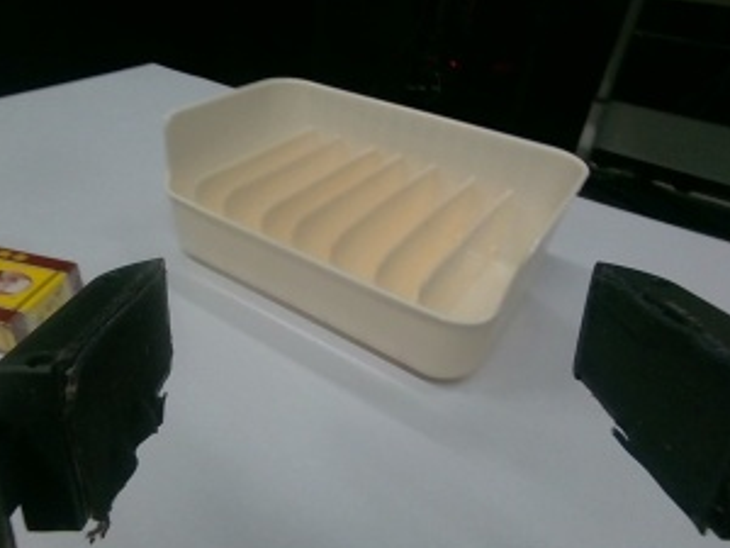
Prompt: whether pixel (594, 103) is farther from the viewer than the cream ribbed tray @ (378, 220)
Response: yes

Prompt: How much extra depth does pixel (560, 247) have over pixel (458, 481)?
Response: 175 millimetres

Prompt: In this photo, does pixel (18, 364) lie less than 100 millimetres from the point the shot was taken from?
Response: yes

